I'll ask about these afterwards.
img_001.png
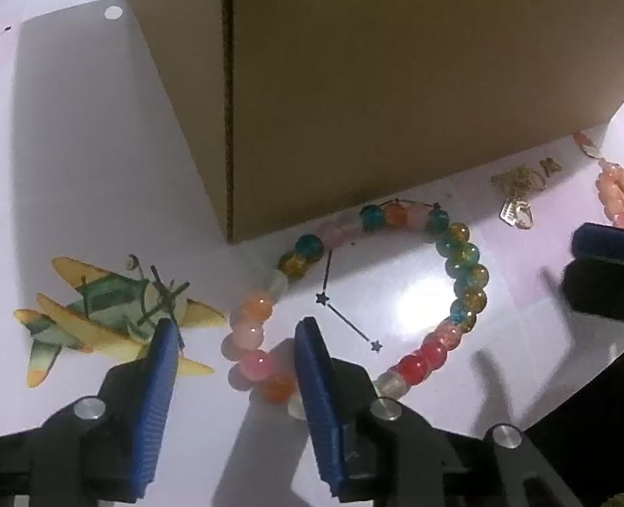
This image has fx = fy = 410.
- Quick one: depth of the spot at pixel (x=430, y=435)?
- 2.8 inches
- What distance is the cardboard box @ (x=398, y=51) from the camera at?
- 3.6 inches
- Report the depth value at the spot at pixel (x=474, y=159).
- 6.8 inches
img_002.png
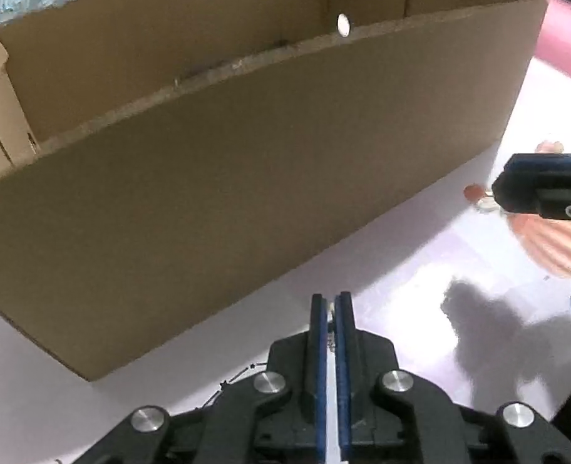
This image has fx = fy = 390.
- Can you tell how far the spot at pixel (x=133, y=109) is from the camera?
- 3.3 inches
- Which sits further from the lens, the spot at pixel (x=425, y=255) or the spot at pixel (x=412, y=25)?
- the spot at pixel (x=425, y=255)
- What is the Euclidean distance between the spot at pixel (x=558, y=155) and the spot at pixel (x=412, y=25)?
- 3.1 inches
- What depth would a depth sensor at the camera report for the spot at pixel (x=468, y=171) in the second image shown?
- 8.6 inches
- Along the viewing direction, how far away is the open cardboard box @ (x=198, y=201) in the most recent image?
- 4.6 inches
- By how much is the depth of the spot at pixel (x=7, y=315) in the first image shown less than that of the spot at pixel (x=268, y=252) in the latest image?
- 1.9 inches
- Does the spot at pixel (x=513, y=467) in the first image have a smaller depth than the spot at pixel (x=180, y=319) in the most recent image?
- yes
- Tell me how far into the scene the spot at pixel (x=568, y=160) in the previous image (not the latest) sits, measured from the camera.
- 8.0 inches
